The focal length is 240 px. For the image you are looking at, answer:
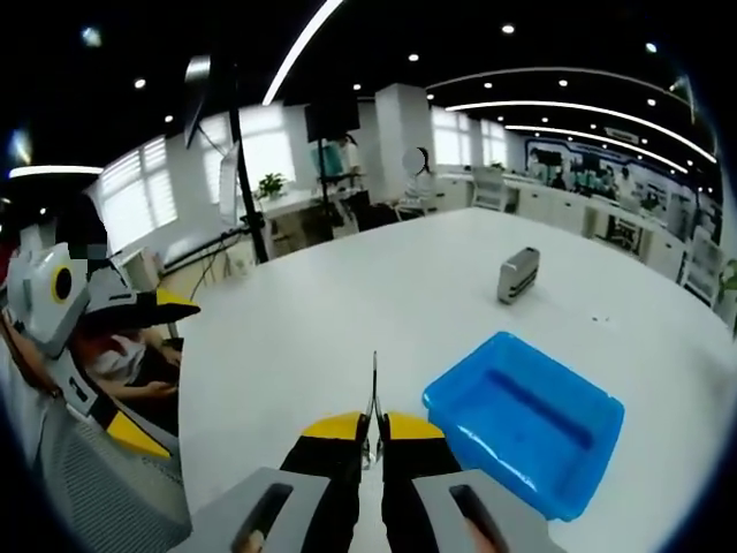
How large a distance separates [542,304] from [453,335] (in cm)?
18.7

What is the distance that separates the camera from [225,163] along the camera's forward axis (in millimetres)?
643

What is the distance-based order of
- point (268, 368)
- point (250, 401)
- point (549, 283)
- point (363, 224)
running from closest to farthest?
point (250, 401) → point (268, 368) → point (549, 283) → point (363, 224)

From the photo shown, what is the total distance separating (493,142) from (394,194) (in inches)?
143.70

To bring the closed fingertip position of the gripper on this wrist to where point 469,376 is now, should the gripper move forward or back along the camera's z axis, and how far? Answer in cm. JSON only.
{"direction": "forward", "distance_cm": 9.0}

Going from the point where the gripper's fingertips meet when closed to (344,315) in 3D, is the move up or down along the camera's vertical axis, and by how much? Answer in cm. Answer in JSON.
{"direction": "up", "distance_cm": 3.1}

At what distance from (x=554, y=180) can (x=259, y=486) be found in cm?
584.5

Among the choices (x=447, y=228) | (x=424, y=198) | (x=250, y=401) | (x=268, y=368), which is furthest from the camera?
(x=424, y=198)

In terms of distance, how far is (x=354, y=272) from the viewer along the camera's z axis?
51.3cm

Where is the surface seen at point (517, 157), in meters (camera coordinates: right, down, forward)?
(4.177, -3.958, 5.198)

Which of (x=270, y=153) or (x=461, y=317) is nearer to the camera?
(x=461, y=317)

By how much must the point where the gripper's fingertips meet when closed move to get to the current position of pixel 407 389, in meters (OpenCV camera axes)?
(0.034, 0.040, 0.121)

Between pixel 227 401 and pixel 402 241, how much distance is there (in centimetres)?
56.3

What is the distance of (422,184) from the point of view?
1957mm

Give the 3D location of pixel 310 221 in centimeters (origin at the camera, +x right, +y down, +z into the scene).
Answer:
(-66.9, -81.1, 253.0)

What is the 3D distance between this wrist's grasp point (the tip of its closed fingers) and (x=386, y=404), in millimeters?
120

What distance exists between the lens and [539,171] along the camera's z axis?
3.825 m

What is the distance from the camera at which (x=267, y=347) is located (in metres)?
0.330

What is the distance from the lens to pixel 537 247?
0.557 m

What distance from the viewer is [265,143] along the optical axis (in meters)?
3.270

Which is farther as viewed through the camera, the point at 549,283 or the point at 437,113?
the point at 437,113

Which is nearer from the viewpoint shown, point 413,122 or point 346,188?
point 346,188

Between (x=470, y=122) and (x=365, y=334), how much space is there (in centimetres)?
652.1

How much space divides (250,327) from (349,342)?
184 mm

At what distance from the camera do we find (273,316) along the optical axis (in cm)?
40.0

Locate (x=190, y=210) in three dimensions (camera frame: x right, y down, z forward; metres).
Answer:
(-3.068, -1.453, 3.109)

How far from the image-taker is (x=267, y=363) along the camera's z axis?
0.300m
